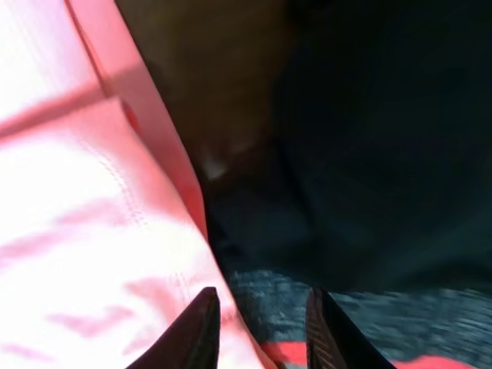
**Question:** For the TCP to reach the pink cloth at pixel [41, 68], what translation is needed in the TCP frame, in m? Digits only. Positive means right and down and forward.
**Answer:** -0.077, -0.060, +0.053

**Question:** Should the TCP slide left or right to align with the dark garment at pixel [429, 188]?
**Answer:** right

**Question:** How far above or below the gripper's pointing line does the dark garment at pixel [429, 188] sit in the in-hand camera, in m? Digits only. Count down as positive.
**Answer:** -0.023

**Question:** How far in front of the tool tip does the dark garment at pixel [429, 188] sit along the approach axis, ignoring sideways offset, in m? Digits only.
**Answer:** 0.033

